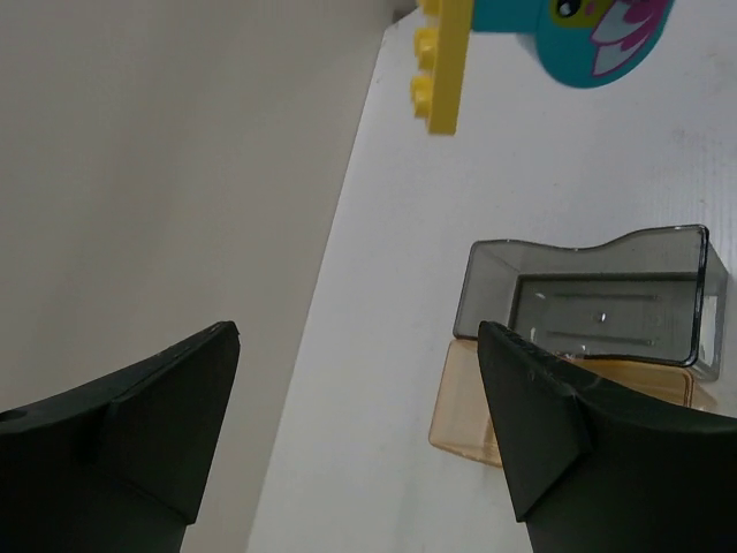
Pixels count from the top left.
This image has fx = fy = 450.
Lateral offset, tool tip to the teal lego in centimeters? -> Right: 7.4 centimeters.
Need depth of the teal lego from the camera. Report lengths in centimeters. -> ~13.8 centimeters.
